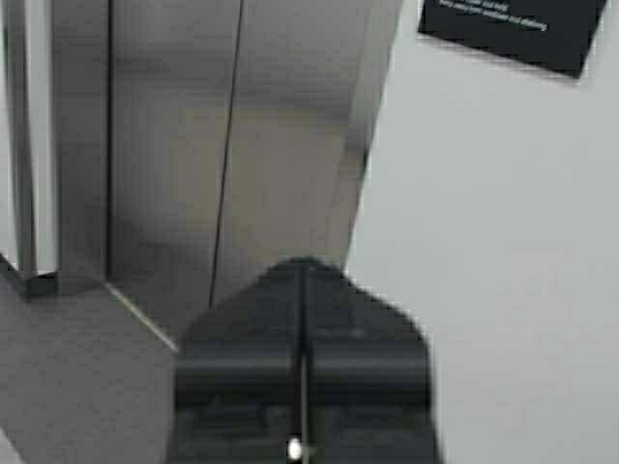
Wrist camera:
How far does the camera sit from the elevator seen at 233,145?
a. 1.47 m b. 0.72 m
a. 1.47 m
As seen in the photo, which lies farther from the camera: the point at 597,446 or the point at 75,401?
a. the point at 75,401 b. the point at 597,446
a. the point at 75,401
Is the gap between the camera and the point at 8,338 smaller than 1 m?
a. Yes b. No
b. No
